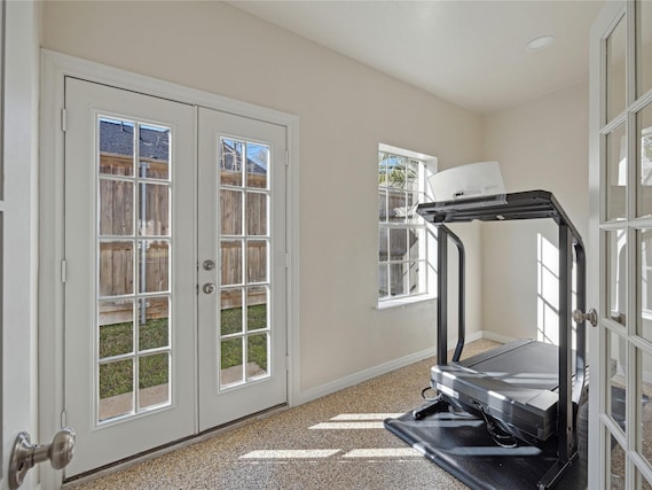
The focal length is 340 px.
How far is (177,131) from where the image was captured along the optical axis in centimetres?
201

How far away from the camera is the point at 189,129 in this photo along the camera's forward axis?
2056 mm

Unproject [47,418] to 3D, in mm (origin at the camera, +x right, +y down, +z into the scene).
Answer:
(-1398, 867, 1655)

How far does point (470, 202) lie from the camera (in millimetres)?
1909

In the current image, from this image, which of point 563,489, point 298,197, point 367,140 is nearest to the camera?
point 563,489

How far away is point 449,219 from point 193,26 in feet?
6.66

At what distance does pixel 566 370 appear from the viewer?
5.80 ft

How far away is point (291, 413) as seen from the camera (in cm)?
244

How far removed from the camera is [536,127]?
379 cm

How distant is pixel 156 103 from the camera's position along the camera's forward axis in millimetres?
1944

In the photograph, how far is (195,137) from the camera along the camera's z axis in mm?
2076

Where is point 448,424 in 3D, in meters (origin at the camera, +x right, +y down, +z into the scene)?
(0.81, 1.18, 2.25)

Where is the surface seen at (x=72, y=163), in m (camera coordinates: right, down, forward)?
(-1.31, -0.42, 1.70)

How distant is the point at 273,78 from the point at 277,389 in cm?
227

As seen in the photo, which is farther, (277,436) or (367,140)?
(367,140)

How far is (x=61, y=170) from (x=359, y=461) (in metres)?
2.24

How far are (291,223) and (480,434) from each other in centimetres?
186

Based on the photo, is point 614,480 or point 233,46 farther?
point 233,46

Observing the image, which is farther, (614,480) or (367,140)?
(367,140)

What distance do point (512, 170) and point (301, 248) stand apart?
114 inches

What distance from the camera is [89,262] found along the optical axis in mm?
1752

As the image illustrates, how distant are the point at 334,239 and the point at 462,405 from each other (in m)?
1.48

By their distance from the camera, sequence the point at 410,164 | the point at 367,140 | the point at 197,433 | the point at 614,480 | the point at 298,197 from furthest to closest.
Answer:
the point at 410,164 > the point at 367,140 > the point at 298,197 > the point at 197,433 > the point at 614,480
